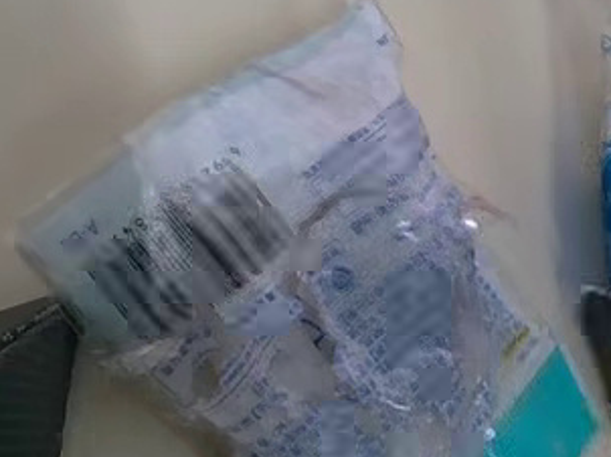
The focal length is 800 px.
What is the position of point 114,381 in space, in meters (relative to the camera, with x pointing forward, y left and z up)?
(0.099, 0.024, -0.019)

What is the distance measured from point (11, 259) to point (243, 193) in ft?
0.10

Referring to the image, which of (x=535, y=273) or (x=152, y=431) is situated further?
(x=535, y=273)

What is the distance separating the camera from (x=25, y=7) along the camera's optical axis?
0.10 m

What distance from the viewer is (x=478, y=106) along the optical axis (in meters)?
0.15

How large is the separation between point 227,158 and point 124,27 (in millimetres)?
24

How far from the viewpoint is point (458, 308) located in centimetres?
12.5

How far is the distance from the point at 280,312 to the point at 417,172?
33 millimetres

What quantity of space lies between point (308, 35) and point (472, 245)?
43 millimetres

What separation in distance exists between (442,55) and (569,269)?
0.05 metres

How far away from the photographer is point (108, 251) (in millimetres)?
95

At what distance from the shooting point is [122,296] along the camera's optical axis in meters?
0.10

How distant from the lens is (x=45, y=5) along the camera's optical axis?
0.10 m

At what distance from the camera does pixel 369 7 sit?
130mm

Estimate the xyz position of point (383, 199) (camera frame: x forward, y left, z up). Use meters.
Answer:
(0.114, -0.011, 0.004)

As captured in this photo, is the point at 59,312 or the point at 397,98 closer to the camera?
the point at 59,312

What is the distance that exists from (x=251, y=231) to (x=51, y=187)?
25mm

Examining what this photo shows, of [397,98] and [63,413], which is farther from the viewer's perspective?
[397,98]

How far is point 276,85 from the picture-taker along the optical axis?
112 millimetres

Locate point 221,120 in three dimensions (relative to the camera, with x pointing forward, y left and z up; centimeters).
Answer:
(10.5, 1.1, 1.4)

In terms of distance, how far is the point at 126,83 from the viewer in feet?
0.35
